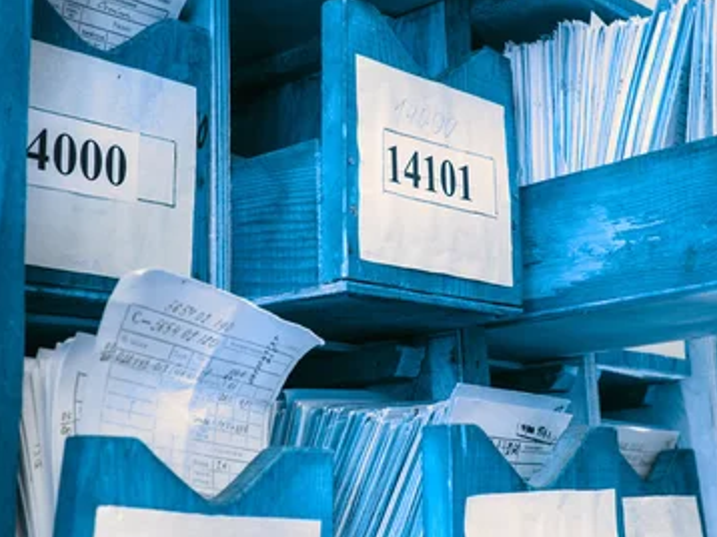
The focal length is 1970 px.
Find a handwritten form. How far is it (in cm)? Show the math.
Pixel: (189, 375)
Endpoints: (103, 321), (271, 425)
Apparent span = sqrt((271 - 103)^2 + (425 - 321)^2) = 198 px
Real span ≈ 9.2 cm
Distance = focal length * real span / apparent span = 1970 * 9.2 / 198 = 91.5 cm
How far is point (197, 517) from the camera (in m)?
0.890
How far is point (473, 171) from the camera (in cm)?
114.5
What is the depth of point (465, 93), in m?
1.152
